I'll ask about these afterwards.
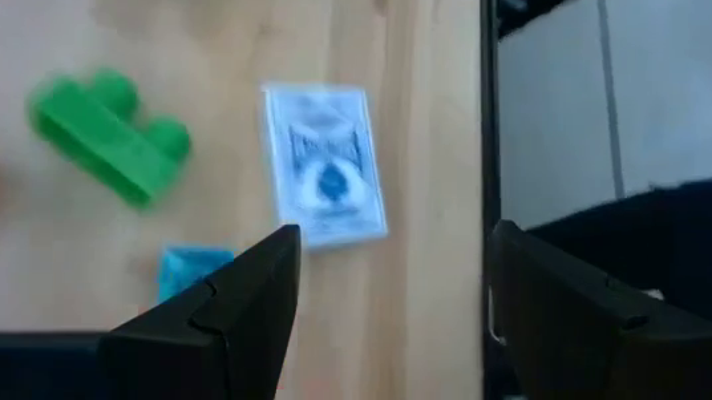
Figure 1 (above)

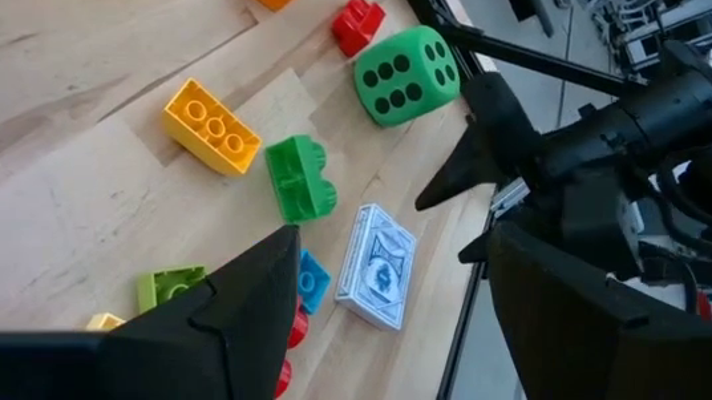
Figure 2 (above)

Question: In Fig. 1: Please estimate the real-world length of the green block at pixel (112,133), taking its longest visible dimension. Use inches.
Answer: 2.5 in.

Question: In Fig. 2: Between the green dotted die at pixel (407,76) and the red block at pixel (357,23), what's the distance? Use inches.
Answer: 3.1 in.

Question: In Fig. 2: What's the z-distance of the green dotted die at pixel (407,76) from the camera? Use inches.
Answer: 15.9 in.

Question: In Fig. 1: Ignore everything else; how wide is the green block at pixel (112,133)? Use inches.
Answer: 1.6 in.

